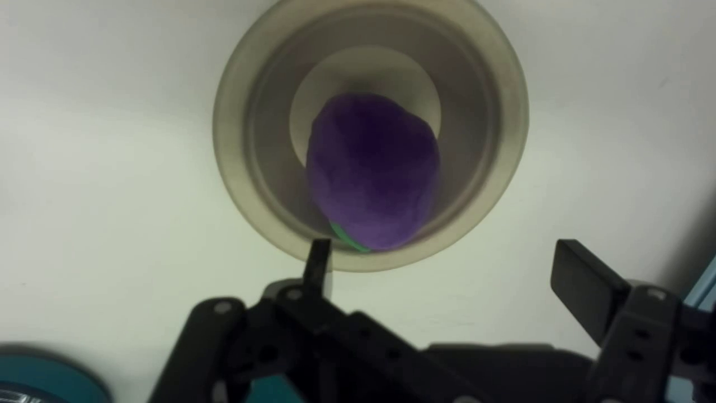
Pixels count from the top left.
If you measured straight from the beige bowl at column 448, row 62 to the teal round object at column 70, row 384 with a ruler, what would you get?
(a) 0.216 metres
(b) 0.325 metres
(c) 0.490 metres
(b)
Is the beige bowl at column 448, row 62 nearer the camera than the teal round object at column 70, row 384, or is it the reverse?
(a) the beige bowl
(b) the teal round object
(a)
